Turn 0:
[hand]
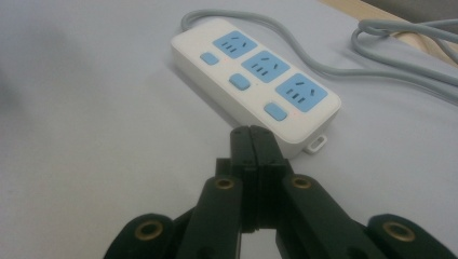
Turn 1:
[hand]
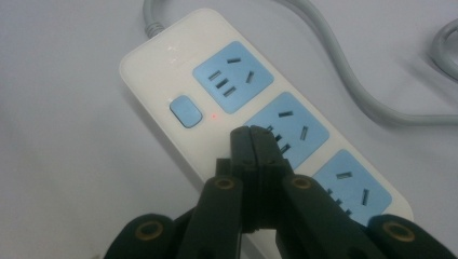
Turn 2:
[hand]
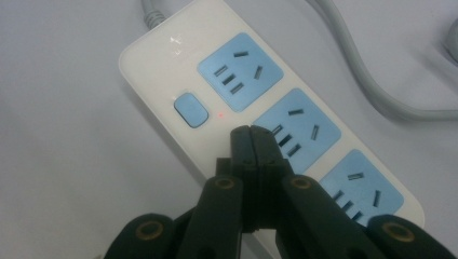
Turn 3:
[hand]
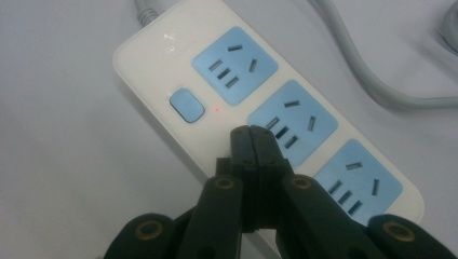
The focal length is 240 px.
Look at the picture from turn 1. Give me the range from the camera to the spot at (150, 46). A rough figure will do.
13cm
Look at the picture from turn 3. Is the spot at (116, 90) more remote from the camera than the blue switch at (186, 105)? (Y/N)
Y
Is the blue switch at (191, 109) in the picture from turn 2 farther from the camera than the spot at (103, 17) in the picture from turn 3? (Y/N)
N
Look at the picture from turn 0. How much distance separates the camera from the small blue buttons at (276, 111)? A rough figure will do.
19cm
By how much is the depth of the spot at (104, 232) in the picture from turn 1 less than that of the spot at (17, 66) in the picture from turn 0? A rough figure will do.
11cm
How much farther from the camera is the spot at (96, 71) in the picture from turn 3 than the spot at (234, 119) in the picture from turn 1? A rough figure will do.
3cm
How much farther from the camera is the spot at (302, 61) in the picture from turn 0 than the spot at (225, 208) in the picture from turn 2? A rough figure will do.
20cm
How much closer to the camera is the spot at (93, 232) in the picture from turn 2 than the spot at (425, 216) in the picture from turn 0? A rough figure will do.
5cm
